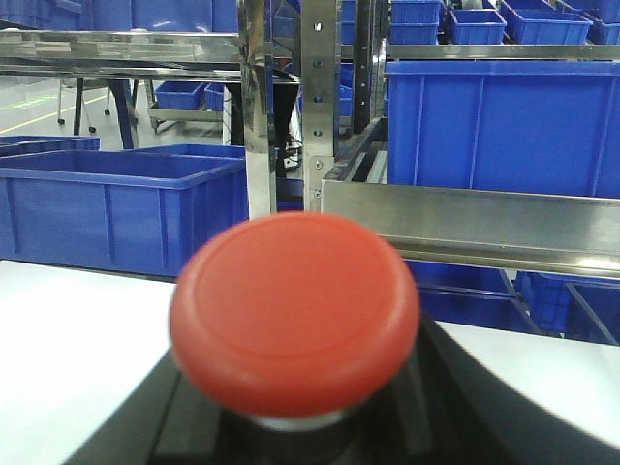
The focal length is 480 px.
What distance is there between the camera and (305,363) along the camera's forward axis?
0.068 meters

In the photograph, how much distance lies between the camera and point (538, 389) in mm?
518

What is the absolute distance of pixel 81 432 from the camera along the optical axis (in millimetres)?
471

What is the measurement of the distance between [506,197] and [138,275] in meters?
0.600

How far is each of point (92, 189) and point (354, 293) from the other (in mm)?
811

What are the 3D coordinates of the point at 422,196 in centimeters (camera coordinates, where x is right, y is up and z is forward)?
(13.7, 2.8, 58.3)

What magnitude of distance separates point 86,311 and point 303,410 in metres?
0.668

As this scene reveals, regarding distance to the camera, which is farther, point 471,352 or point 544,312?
point 544,312

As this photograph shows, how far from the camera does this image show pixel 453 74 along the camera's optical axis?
538 millimetres

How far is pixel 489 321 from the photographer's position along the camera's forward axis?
1.164 m

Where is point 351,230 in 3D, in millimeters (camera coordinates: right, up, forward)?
(7, -2, 88)

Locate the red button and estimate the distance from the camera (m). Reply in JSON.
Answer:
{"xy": [295, 310], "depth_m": 0.074}

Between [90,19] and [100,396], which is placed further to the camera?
[90,19]

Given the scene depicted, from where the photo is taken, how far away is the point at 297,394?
0.219 ft

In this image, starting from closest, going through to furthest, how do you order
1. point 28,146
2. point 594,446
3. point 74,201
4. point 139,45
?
point 594,446 < point 139,45 < point 74,201 < point 28,146

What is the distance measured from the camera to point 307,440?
0.079m

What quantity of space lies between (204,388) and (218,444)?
0.012 metres

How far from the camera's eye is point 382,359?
0.225 feet
